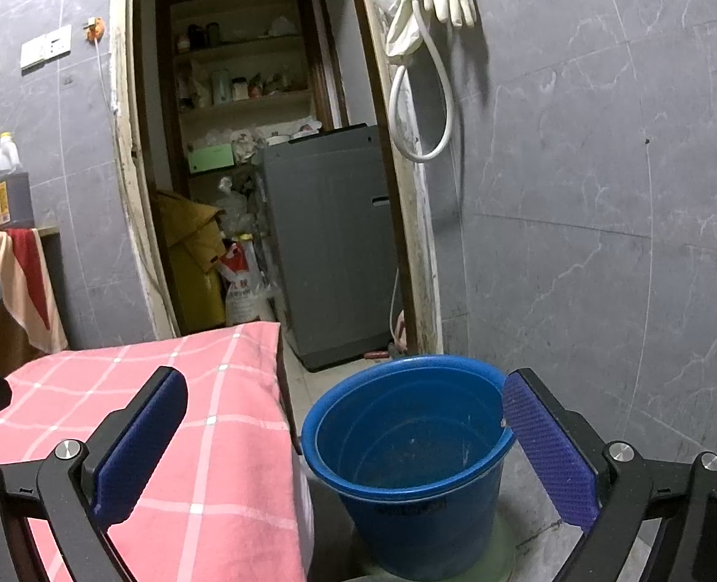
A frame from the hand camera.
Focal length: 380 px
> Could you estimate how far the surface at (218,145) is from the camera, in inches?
75.8
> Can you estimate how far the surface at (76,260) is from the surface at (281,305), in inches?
35.4
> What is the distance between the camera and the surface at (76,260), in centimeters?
75.6
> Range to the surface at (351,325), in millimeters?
1417
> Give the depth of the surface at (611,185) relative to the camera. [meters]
0.492
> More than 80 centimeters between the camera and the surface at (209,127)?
Yes.
